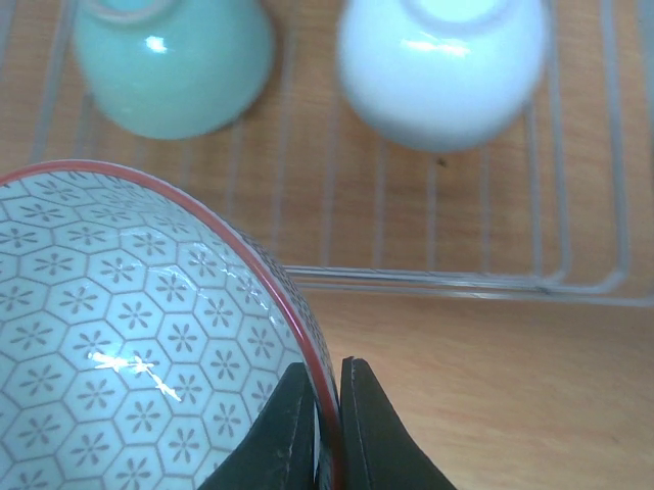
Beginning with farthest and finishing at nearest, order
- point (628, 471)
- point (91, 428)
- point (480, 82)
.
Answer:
1. point (628, 471)
2. point (480, 82)
3. point (91, 428)

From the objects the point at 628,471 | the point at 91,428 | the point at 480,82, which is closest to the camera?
the point at 91,428

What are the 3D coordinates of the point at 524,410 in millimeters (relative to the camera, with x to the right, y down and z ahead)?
(116, 97, 229)

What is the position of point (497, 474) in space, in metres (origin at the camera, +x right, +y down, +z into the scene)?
(0.097, 0.131, 0.223)

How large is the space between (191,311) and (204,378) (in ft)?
0.07

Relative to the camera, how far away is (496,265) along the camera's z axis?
0.808 feet

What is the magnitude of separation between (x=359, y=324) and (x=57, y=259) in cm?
16.6

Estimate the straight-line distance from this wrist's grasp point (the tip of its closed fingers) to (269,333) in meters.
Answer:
0.03

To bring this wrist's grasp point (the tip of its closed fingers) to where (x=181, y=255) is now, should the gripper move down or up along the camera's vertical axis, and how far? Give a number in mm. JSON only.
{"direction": "up", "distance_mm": 30}

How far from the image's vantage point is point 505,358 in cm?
23.5

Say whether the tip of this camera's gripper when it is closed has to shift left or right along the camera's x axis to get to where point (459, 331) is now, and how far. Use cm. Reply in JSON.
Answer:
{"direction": "right", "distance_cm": 8.0}

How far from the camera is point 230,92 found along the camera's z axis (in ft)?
0.76

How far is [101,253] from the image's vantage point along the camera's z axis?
122 millimetres

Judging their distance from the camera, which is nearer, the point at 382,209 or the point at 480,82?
the point at 480,82

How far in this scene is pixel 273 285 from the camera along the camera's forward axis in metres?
0.08

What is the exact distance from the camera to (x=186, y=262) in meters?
0.12

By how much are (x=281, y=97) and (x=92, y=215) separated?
0.19 meters

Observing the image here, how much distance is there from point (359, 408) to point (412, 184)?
0.21 metres

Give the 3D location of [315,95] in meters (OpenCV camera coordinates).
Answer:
(-0.006, -0.101, 0.277)

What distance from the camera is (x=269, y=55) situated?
0.25 metres

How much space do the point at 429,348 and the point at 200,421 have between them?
0.500 feet

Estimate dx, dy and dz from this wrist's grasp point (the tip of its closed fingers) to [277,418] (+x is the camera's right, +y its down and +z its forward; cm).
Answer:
(-0.8, -0.5, -3.1)

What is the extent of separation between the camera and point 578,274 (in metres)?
0.24

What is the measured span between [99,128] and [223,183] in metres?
0.10

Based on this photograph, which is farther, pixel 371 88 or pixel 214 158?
pixel 214 158

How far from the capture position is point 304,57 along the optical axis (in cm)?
28.4
